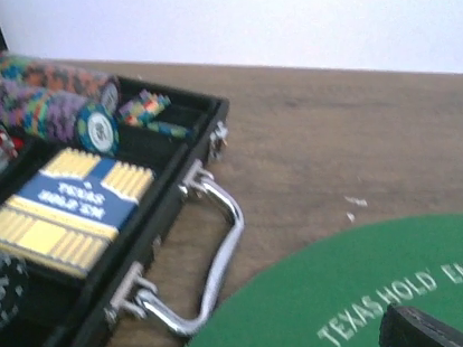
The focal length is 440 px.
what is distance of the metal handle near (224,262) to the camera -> 0.239 m
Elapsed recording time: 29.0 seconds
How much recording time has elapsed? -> 29.0 seconds
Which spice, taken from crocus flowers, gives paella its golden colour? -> Saffron
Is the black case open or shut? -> The black case is open.
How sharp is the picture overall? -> Soft and slightly blurry
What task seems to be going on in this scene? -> A poker set seems to be getting packed away or unpacked.
